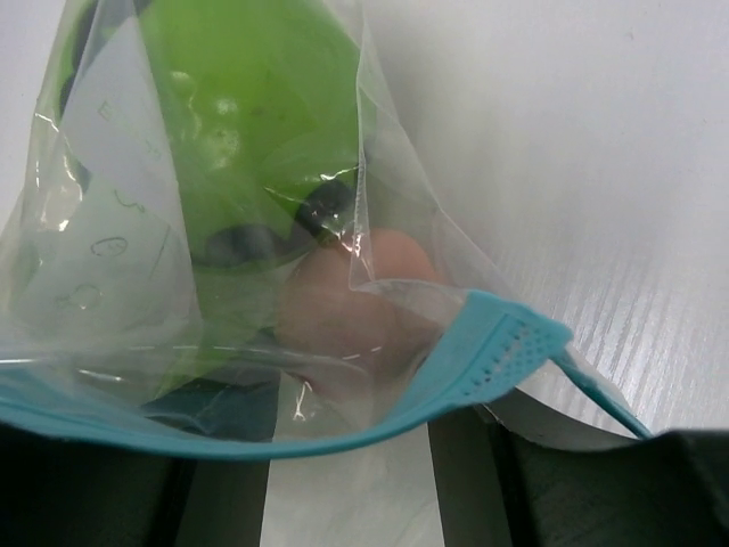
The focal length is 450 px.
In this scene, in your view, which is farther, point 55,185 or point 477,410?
point 55,185

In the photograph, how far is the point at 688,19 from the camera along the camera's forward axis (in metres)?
0.138

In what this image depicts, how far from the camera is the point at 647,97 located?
14.0 cm

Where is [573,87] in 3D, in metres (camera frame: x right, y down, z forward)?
(0.069, -0.062, 0.145)

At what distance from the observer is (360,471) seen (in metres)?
0.162

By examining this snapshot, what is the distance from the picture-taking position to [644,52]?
14.1cm

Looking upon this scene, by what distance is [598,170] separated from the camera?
143mm

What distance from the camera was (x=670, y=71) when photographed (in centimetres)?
13.9

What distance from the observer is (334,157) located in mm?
135

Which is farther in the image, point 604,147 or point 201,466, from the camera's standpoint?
point 604,147

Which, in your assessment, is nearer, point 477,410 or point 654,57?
point 477,410

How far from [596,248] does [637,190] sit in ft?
0.072

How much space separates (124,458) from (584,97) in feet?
0.520

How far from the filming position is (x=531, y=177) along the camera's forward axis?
0.486 ft

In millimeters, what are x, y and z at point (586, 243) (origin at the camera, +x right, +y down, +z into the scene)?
(72, -11, 144)

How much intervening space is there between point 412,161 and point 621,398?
0.341 ft

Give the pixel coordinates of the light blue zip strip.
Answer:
(455, 382)

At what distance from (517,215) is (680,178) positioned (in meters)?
0.050
